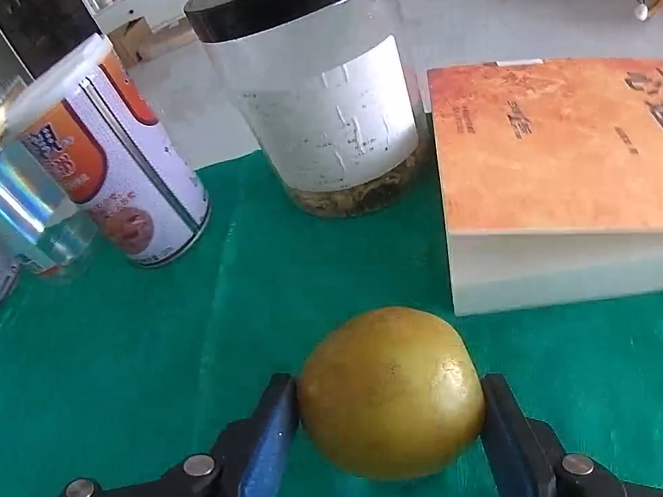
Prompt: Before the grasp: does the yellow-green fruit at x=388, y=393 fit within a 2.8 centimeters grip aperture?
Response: No

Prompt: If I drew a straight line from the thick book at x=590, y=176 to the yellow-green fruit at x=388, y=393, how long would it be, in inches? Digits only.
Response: 4.2

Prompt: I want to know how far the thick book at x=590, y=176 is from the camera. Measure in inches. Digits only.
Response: 5.5

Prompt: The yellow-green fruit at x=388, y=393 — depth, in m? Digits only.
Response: 0.097

